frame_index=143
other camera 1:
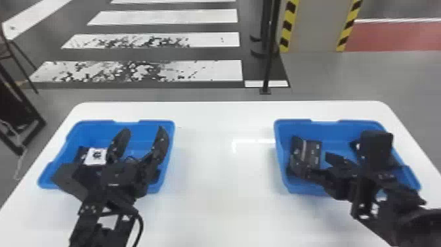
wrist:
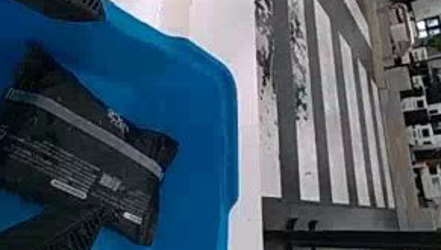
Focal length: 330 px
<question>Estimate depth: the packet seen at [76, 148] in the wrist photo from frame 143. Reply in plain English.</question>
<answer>Measured from the camera, the packet seen at [76, 148] in the wrist photo from frame 143 is 22 cm away.</answer>
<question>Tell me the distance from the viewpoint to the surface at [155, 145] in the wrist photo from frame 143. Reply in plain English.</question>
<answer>The camera sees the surface at [155, 145] in the wrist photo from frame 143 at a depth of 28 cm.</answer>
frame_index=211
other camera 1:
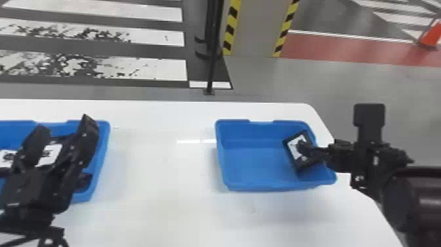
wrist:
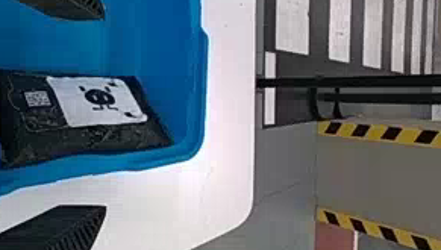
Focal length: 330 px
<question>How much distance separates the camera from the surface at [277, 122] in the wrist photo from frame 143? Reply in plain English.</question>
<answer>By my estimate, the surface at [277, 122] in the wrist photo from frame 143 is 232 cm from the camera.</answer>
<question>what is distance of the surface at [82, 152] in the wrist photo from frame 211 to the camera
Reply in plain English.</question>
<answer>From where the picture was taken, the surface at [82, 152] in the wrist photo from frame 211 is about 24 cm away.</answer>
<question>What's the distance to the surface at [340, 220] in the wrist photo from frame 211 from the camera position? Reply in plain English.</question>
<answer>The surface at [340, 220] in the wrist photo from frame 211 lies at roughly 225 cm from the camera.</answer>
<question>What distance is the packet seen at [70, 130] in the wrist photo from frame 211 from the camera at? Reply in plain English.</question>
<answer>By my estimate, the packet seen at [70, 130] in the wrist photo from frame 211 is 24 cm from the camera.</answer>
